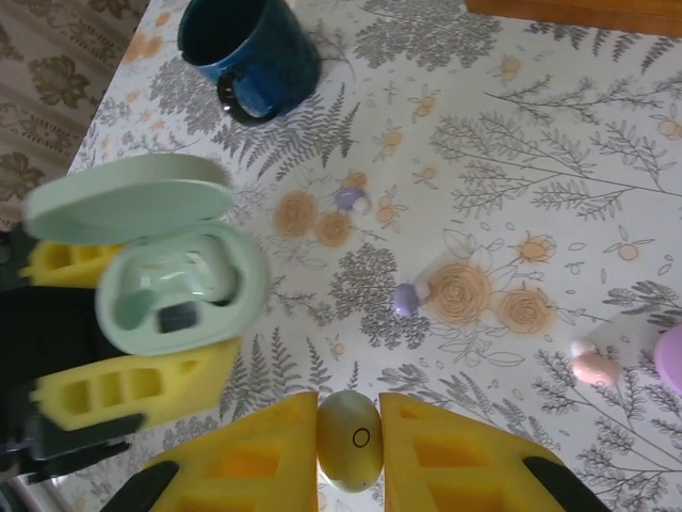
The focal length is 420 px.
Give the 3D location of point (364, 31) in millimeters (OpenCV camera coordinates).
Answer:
(18, -194, 358)

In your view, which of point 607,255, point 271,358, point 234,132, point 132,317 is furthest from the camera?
point 234,132

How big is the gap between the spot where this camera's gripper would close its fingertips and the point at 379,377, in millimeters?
192

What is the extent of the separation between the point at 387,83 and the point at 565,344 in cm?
23.2

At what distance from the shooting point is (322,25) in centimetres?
38.2

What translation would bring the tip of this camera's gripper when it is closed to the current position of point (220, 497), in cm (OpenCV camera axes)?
(-1.9, -0.1, -3.5)

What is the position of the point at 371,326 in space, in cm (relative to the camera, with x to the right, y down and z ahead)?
(1.9, 4.9, 29.0)

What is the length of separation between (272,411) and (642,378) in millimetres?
220

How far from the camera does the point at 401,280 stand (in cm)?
28.9

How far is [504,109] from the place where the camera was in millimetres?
285

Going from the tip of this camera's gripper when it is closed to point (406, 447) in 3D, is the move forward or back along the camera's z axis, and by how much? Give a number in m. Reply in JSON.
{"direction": "back", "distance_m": 0.026}

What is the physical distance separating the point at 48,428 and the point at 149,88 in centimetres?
44.9

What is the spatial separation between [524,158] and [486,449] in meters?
0.24

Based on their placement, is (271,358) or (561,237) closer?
(561,237)

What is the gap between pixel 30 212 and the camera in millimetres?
111

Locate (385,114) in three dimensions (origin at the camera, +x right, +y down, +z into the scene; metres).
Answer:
(0.032, -0.111, 0.327)

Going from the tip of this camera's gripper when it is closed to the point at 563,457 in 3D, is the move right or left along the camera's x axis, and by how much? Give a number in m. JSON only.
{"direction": "right", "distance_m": 0.117}

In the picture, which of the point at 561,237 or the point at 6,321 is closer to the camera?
the point at 6,321

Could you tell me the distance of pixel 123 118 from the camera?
0.49m

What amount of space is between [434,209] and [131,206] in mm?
210

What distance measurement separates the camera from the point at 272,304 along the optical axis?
0.33m

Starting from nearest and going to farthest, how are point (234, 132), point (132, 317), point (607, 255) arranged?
point (132, 317), point (607, 255), point (234, 132)

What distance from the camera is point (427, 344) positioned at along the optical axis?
0.27 metres

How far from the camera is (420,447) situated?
70 millimetres

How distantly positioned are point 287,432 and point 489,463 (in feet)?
0.11

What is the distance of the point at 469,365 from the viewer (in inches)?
10.04

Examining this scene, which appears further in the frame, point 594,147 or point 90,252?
point 594,147
